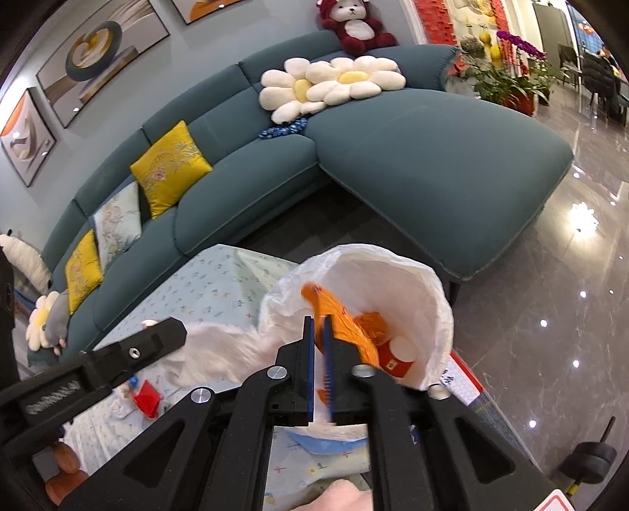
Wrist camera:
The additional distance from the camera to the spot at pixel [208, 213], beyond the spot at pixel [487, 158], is 17.3 inches.
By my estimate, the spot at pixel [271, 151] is 37.3 inches from the camera.
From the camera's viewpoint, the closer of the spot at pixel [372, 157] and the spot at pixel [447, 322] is the spot at pixel [447, 322].
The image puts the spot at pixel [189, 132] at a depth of 44.1 inches.
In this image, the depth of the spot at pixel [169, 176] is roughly 40.9 inches.
